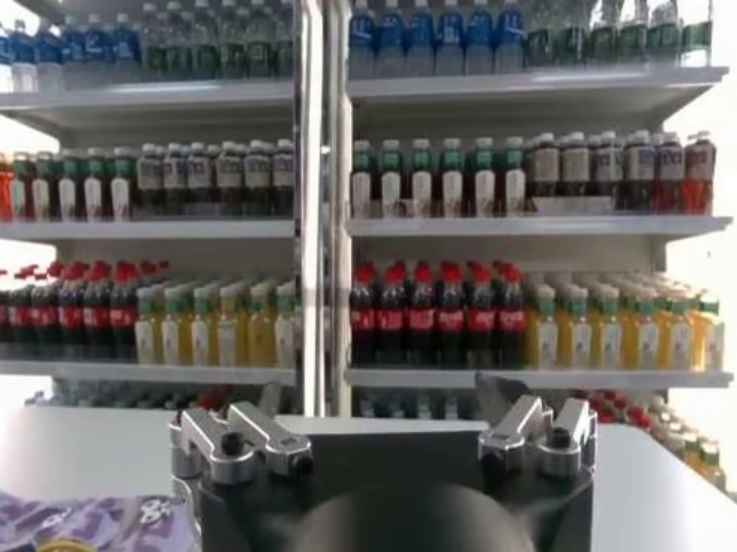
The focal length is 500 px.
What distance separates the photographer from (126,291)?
1261mm

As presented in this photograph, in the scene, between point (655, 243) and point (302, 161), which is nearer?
point (302, 161)

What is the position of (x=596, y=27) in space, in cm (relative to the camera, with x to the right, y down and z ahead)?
(53.8, -58.6, 117.6)

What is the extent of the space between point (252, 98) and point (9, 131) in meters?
1.281

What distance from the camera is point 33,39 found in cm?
132.0

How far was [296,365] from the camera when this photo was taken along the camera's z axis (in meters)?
1.103

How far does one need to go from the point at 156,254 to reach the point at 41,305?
376 millimetres

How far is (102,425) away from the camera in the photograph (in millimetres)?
643

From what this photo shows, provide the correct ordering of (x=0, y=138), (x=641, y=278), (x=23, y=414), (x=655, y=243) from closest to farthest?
(x=23, y=414) → (x=641, y=278) → (x=655, y=243) → (x=0, y=138)

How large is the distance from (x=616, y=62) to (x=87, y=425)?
131.5cm

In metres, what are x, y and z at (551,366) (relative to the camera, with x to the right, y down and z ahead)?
(0.427, 0.212, 1.159)

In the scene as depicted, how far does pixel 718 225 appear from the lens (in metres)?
1.109

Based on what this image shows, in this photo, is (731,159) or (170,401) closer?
(731,159)

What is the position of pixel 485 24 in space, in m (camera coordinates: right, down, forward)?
(0.283, -0.608, 1.208)

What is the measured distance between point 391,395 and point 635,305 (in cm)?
65.1

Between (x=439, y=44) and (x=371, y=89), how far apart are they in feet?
0.690

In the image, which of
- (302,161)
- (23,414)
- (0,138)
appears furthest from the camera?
(0,138)

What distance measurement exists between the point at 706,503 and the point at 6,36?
1.754 m

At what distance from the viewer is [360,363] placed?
1.206 metres

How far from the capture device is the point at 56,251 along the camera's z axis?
163.0cm

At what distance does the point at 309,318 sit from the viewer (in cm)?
108.3

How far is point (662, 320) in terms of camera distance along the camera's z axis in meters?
1.120

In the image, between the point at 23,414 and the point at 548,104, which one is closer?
the point at 23,414
